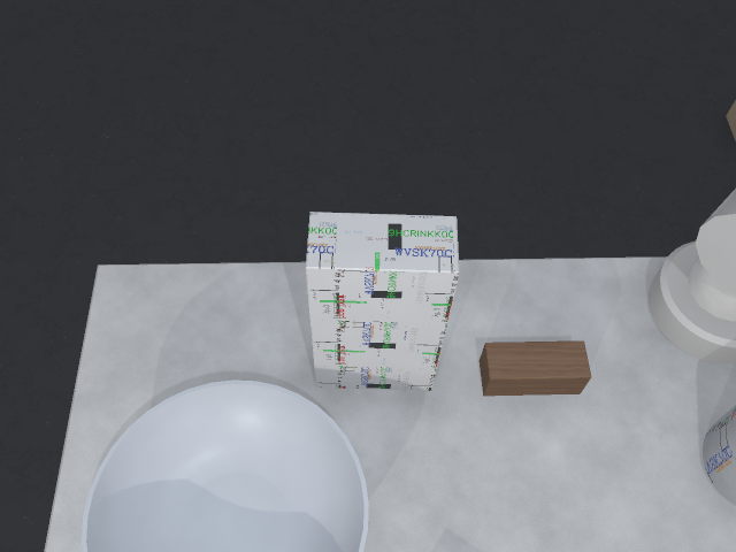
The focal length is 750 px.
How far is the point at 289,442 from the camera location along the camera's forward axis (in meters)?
0.533

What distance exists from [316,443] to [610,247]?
4.455 feet

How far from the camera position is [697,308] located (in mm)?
576

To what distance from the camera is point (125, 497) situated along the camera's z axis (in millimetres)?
502

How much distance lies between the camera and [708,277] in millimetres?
557

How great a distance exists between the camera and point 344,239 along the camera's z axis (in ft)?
1.434

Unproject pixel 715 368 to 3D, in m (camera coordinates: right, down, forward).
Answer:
(0.273, 0.073, 0.588)

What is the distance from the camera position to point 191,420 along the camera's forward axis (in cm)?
52.9

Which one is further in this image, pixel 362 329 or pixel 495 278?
pixel 495 278

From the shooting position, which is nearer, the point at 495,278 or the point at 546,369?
the point at 546,369

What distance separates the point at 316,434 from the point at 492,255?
4.074 ft

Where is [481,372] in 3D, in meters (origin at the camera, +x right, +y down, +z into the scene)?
(0.087, 0.074, 0.578)

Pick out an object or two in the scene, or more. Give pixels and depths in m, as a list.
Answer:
- box (380, 297): 0.453 m
- block (534, 368): 0.549 m

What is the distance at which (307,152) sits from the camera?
1861 millimetres

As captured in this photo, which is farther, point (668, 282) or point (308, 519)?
point (668, 282)

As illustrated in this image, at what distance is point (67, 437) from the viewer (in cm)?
54.7

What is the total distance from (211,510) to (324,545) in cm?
8.4

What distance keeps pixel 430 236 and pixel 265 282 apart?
220 mm
